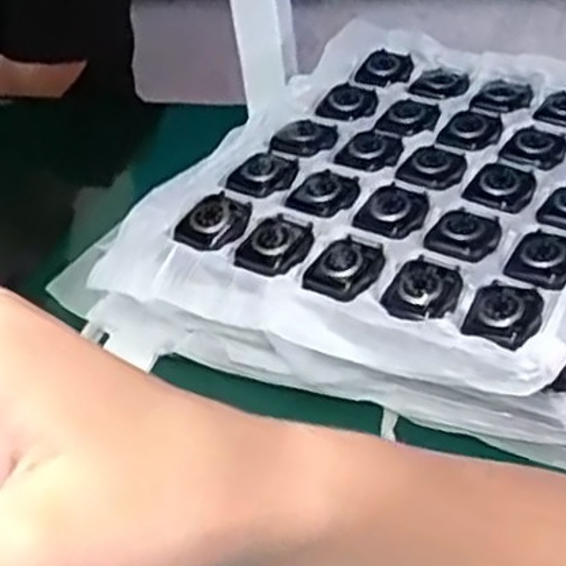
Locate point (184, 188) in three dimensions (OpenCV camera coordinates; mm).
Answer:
(-63, -61, 590)

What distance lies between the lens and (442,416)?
0.487 meters

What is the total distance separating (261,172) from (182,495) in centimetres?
39.6

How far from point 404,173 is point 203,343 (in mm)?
161

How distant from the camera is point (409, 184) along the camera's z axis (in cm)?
54.2

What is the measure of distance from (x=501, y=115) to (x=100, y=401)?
0.454 meters

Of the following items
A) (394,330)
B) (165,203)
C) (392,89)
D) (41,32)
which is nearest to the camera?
(394,330)

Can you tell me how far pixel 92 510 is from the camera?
0.182 m

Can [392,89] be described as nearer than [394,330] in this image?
No

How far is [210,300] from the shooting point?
0.515 m

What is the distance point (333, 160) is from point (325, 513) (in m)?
0.383

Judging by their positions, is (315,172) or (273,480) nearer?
(273,480)

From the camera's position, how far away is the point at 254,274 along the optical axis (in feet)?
1.691

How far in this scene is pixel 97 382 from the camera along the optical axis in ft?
0.645

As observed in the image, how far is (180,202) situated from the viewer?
0.574 metres

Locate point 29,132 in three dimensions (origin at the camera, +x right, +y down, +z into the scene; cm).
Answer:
(-34.4, -20.3, 126.1)

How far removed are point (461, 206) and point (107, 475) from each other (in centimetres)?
37.1

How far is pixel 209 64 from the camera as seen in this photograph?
3.378ft

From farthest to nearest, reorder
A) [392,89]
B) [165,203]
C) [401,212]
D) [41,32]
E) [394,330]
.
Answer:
[41,32] > [392,89] > [165,203] > [401,212] > [394,330]

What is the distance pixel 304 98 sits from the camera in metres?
0.640

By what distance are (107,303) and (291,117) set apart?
18.2 cm

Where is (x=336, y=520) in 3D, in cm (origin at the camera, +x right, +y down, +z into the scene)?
(1.3, 6.0, 22.3)
